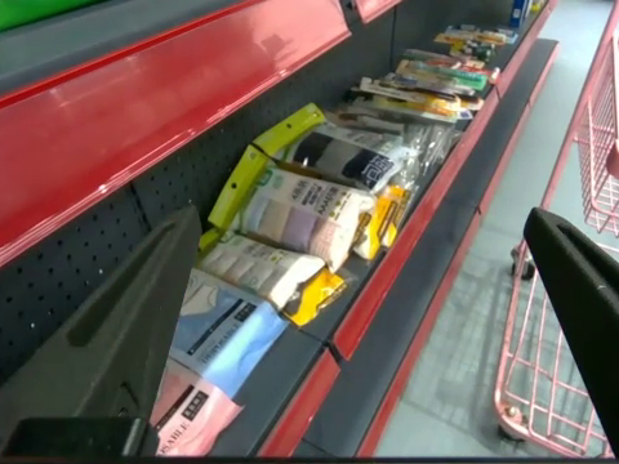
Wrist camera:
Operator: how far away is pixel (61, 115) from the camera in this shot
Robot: 5.9 in
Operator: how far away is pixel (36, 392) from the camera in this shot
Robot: 2.8 in
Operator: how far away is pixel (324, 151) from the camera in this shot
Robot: 27.3 in
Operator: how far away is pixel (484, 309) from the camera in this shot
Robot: 46.1 in
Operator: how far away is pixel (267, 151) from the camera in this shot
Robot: 28.5 in
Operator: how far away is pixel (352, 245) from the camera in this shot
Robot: 25.2 in
